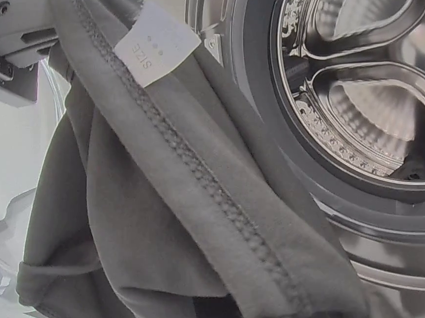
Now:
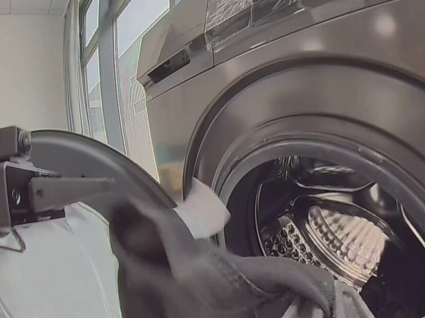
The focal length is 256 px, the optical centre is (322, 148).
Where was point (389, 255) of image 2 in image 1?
out of view
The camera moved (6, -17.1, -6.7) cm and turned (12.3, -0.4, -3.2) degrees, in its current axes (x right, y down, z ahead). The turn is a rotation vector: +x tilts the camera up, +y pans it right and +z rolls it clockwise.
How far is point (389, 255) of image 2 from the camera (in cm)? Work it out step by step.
In image 1: out of view, so can't triangulate
Estimated depth ≈ 52.1 cm
